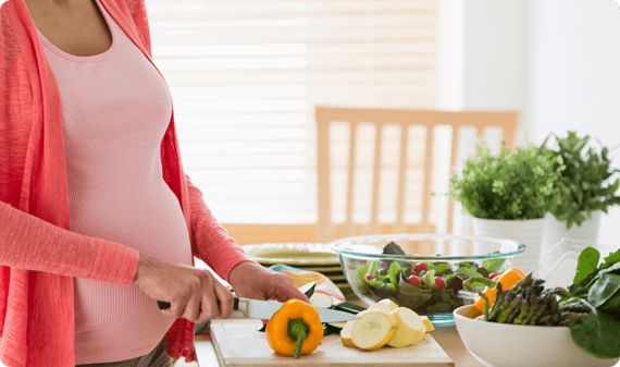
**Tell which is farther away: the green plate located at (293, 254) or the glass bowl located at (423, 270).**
Looks like the green plate.

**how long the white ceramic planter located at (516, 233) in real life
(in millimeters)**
It's about 129 mm long.

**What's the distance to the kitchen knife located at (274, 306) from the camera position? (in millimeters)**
1191 mm.

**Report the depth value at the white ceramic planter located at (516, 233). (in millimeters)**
Depth: 1506 mm.

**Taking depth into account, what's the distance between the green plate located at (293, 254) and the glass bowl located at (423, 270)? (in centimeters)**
That's roughly 35.4 cm.

